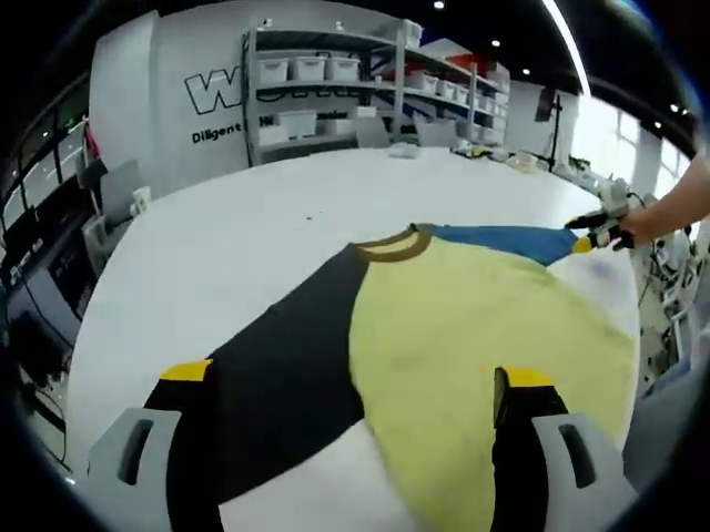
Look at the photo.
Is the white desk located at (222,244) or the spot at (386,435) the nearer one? spot at (386,435)
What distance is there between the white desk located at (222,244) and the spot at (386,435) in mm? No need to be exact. 360
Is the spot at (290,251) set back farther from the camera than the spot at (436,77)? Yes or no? No.
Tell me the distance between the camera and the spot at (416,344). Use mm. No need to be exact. 205
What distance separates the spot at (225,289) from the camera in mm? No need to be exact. 261
